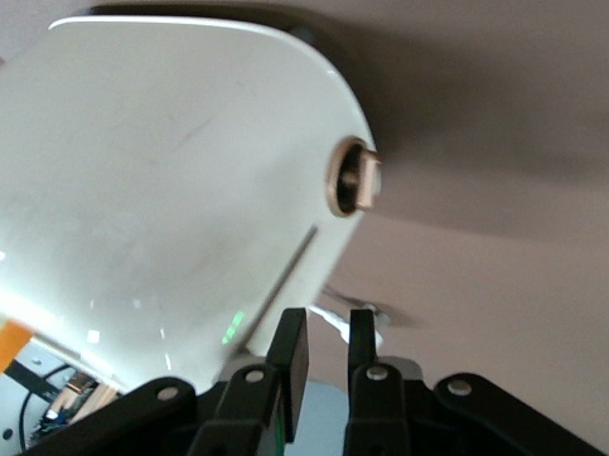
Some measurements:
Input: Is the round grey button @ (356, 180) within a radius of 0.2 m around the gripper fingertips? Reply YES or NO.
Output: YES
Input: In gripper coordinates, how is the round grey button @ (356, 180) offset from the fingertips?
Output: 0.007 m to the right, 0.032 m up, 0.083 m forward
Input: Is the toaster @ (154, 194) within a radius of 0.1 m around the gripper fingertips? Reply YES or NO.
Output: YES
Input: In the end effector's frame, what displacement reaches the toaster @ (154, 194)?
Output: 0.063 m to the left, 0.038 m up, 0.021 m forward
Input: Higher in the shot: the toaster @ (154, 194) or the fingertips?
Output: the toaster @ (154, 194)
